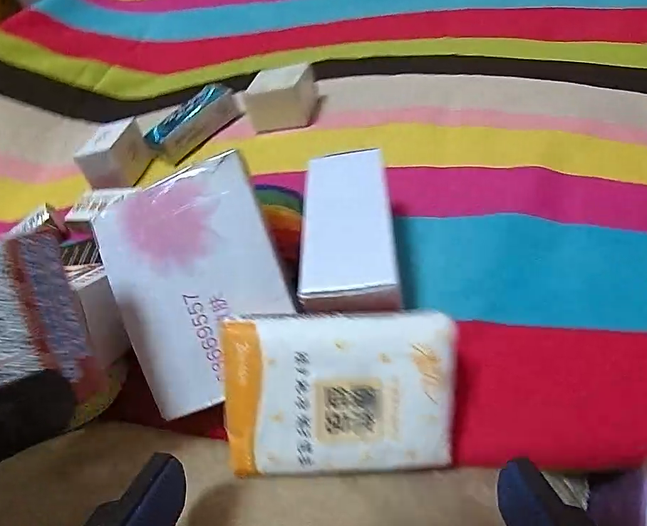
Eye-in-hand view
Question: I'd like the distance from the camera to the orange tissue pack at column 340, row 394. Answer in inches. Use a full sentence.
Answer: Seen from the camera, the orange tissue pack at column 340, row 394 lies at a depth of 5.0 inches.

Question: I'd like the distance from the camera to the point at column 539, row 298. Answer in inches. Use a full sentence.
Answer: Seen from the camera, the point at column 539, row 298 lies at a depth of 7.1 inches.

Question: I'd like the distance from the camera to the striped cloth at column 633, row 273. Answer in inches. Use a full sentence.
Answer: Seen from the camera, the striped cloth at column 633, row 273 lies at a depth of 6.9 inches.

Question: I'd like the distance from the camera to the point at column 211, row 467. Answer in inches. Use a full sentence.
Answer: Seen from the camera, the point at column 211, row 467 lies at a depth of 5.8 inches.

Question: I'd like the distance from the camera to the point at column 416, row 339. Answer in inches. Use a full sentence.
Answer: Seen from the camera, the point at column 416, row 339 lies at a depth of 5.1 inches.

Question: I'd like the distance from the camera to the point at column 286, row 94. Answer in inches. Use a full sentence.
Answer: Seen from the camera, the point at column 286, row 94 lies at a depth of 11.2 inches.

